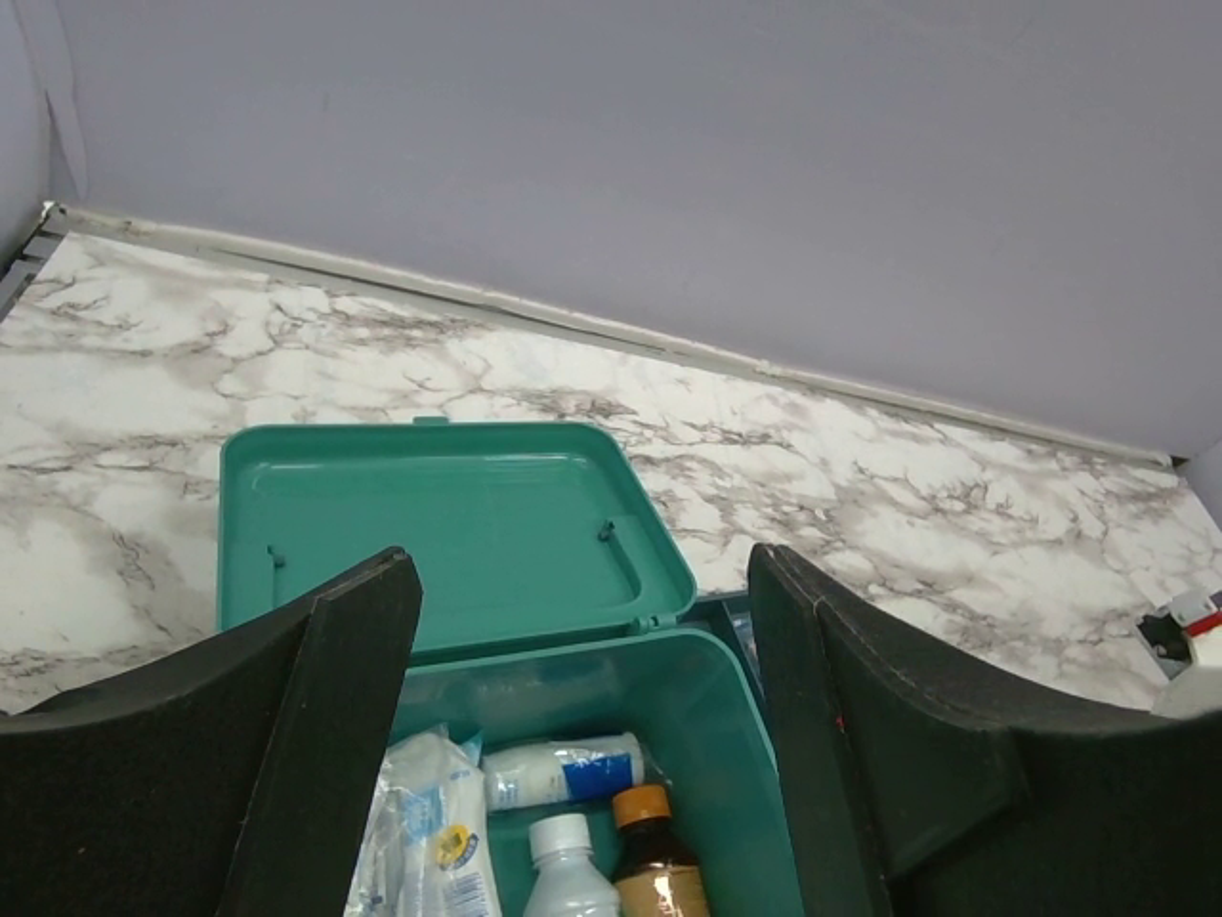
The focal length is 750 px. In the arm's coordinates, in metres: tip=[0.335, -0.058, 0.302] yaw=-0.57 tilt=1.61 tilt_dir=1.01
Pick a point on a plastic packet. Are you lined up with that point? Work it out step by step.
Plastic packet: at (422, 864)
Where the gripper would land if lowered straight down: (430, 852)
Gap right in the picture ≈ -0.003 m
Gap up in the picture ≈ -0.004 m
Picture right, in the arm's axes = (cos(yaw), sin(yaw)) = (cos(-0.57), sin(-0.57)) = (0.842, -0.540)
Picture up, in the arm's axes = (-sin(yaw), cos(yaw)) = (0.540, 0.842)
Move = gap right · picture right + gap up · picture up = -0.003 · (0.842, -0.540) + (-0.004) · (0.540, 0.842) = (-0.005, -0.002) m
Target = tip + move = (0.335, -0.058) + (-0.005, -0.002) = (0.330, -0.060) m
Length of the move = √((-0.005)² + (-0.002)²) = 0.005 m
Lined up (within 0.02 m)? 0.005 < 0.02, so yes
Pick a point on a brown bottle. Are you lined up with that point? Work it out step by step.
Brown bottle: at (655, 877)
Where the gripper would land if lowered straight down: (430, 852)
Gap right in the picture ≈ 0.108 m
Gap up in the picture ≈ 0.005 m, ignoring height (the point only appears below the landing spot because of the viewpoint)
Picture right, in the arm's axes = (cos(yaw), sin(yaw)) = (cos(-0.57), sin(-0.57)) = (0.842, -0.540)
Picture up, in the arm's axes = (-sin(yaw), cos(yaw)) = (0.540, 0.842)
Move = gap right · picture right + gap up · picture up = 0.108 · (0.842, -0.540) + 0.005 · (0.540, 0.842) = (0.094, -0.054) m
Target = tip + move = (0.335, -0.058) + (0.094, -0.054) = (0.429, -0.112) m
Length of the move = √(0.094² + (-0.054)²) = 0.108 m
Lined up (within 0.02 m)? 0.108 ≥ 0.02, so no
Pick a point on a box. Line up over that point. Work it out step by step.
Box: at (558, 581)
Where the gripper would land if lowered straight down: (430, 852)
Gap right in the picture ≈ 0.044 m
Gap up in the picture ≈ 0.129 m
Picture right, in the arm's axes = (cos(yaw), sin(yaw)) = (cos(-0.57), sin(-0.57)) = (0.842, -0.540)
Picture up, in the arm's axes = (-sin(yaw), cos(yaw)) = (0.540, 0.842)
Move = gap right · picture right + gap up · picture up = 0.044 · (0.842, -0.540) + 0.129 · (0.540, 0.842) = (0.107, 0.085) m
Target = tip + move = (0.335, -0.058) + (0.107, 0.085) = (0.442, 0.027) m
Length of the move = √(0.107² + 0.085²) = 0.137 m
Lined up before moving (within 0.02 m)? 0.137 ≥ 0.02, so no
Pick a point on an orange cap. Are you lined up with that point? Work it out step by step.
Orange cap: at (638, 803)
Where the gripper would land if lowered straight down: (430, 852)
Gap right in the picture ≈ 0.104 m
Gap up in the picture ≈ 0.040 m
Picture right, in the arm's axes = (cos(yaw), sin(yaw)) = (cos(-0.57), sin(-0.57)) = (0.842, -0.540)
Picture up, in the arm's axes = (-sin(yaw), cos(yaw)) = (0.540, 0.842)
Move = gap right · picture right + gap up · picture up = 0.104 · (0.842, -0.540) + 0.040 · (0.540, 0.842) = (0.109, -0.022) m
Target = tip + move = (0.335, -0.058) + (0.109, -0.022) = (0.444, -0.080) m
Length of the move = √(0.109² + (-0.022)²) = 0.111 m
Lined up (within 0.02 m)? 0.111 ≥ 0.02, so no
